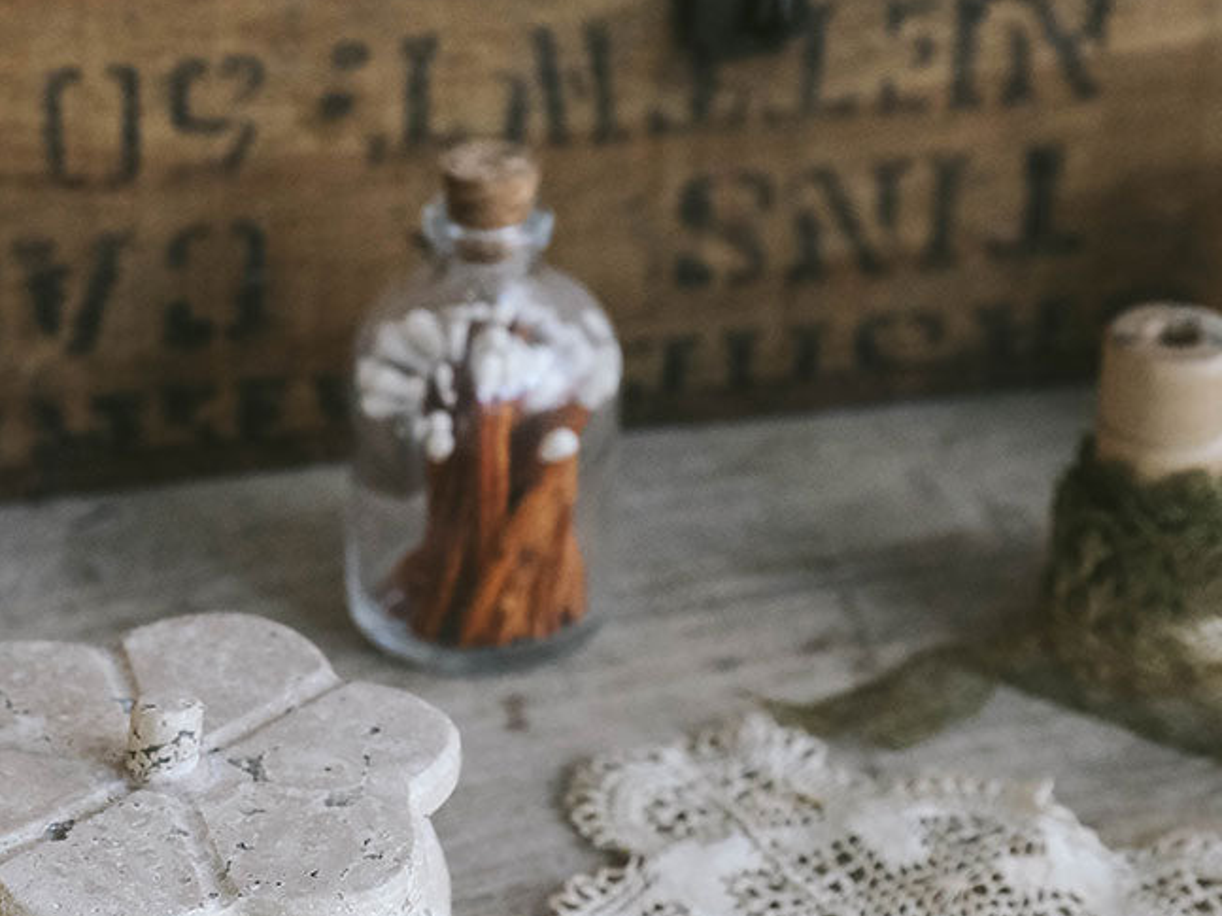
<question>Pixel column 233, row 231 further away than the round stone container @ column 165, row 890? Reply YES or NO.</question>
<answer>YES</answer>
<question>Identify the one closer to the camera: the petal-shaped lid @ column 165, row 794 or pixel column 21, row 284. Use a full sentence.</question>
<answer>Between the petal-shaped lid @ column 165, row 794 and pixel column 21, row 284, the lens is nearest to the petal-shaped lid @ column 165, row 794.</answer>
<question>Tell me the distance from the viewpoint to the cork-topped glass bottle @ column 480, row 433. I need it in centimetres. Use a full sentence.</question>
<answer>Along the camera's viewing axis, the cork-topped glass bottle @ column 480, row 433 is 93.5 centimetres out.</answer>
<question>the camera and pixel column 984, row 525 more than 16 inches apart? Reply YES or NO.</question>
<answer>YES</answer>
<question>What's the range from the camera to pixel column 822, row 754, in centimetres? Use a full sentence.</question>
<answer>From where the picture was taken, pixel column 822, row 754 is about 92.1 centimetres away.</answer>
